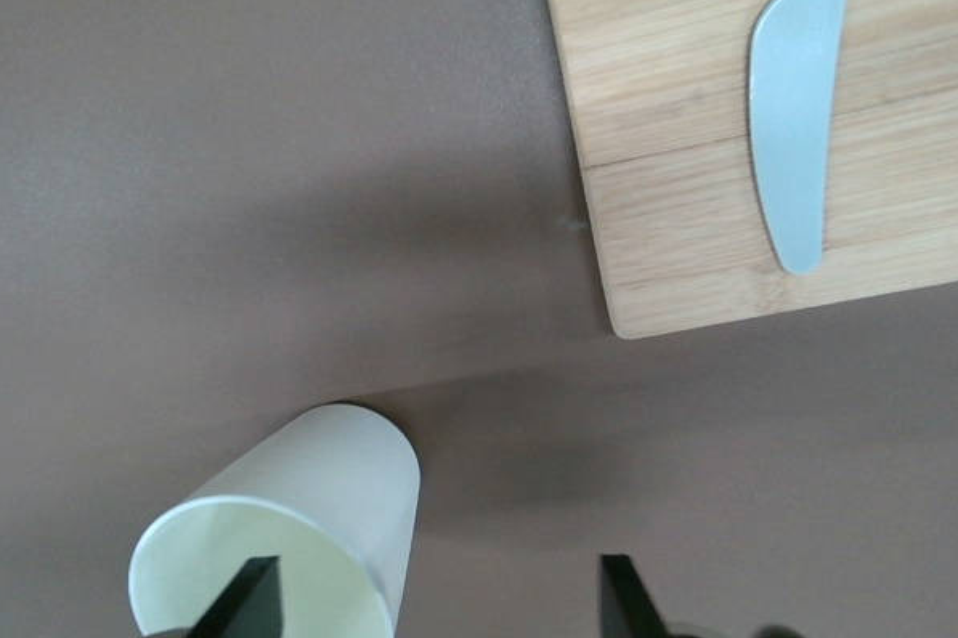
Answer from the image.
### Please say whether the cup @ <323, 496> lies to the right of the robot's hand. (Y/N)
N

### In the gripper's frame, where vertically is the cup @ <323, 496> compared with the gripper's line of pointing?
1.7 centimetres up

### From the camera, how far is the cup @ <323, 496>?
17.2 centimetres

